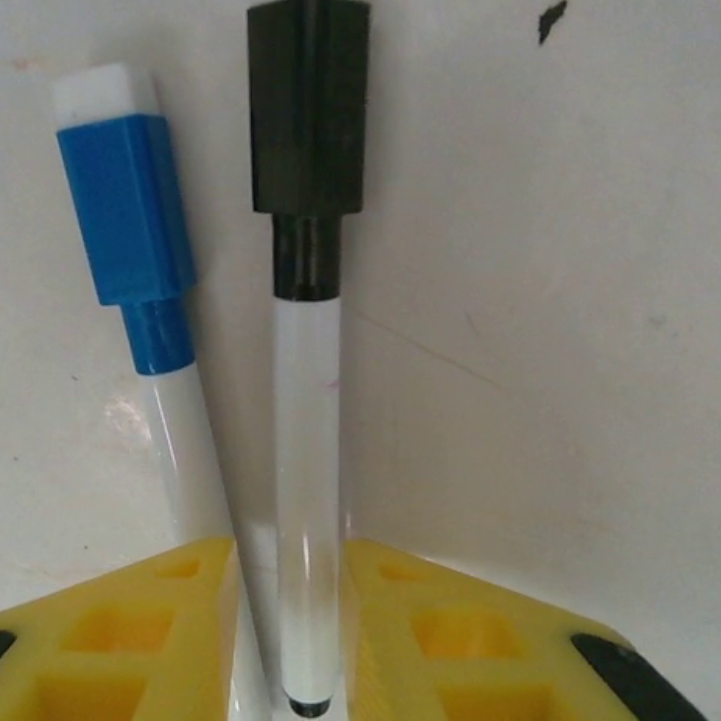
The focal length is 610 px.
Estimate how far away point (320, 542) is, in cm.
9.1
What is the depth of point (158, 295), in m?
0.083
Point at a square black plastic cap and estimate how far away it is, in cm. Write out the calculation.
Location: (309, 106)
Endpoints: (251, 105), (365, 105)
Size in the image = 365 - 251 = 114 px
Actual size ≈ 1.3 cm
Distance from the camera = focal length × actual size / size in the image = 610 × 1.3 / 114 = 7.0 cm
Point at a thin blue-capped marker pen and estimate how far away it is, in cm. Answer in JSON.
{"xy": [182, 441], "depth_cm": 9.5}
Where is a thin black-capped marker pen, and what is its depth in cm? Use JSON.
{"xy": [307, 472], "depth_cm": 8.7}
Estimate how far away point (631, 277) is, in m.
0.078
